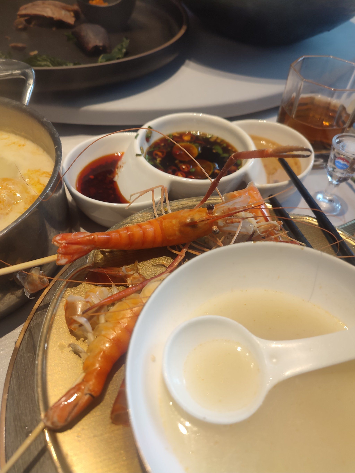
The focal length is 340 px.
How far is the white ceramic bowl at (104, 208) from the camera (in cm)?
29.8
